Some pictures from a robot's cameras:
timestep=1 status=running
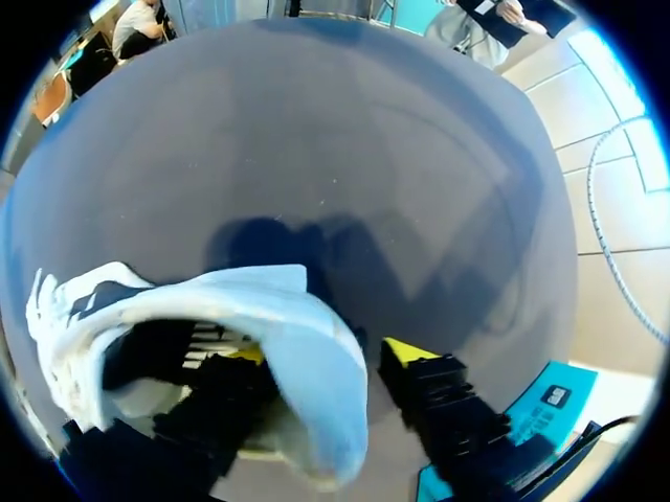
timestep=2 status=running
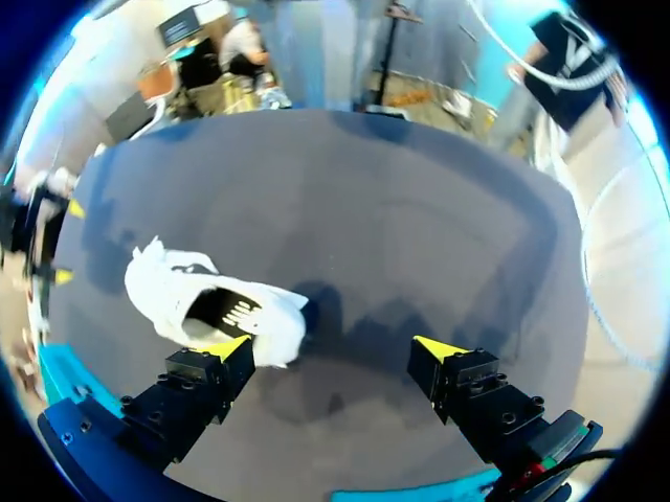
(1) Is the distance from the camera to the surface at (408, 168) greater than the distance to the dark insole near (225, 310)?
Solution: yes
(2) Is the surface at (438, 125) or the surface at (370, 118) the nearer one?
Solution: the surface at (370, 118)
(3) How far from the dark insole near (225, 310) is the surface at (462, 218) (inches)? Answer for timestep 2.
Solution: about 13.7 inches
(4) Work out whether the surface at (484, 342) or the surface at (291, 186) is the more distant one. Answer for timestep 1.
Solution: the surface at (484, 342)
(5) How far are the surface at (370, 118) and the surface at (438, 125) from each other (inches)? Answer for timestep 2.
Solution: about 55.9 inches
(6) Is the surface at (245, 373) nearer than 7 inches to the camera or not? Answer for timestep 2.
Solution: yes
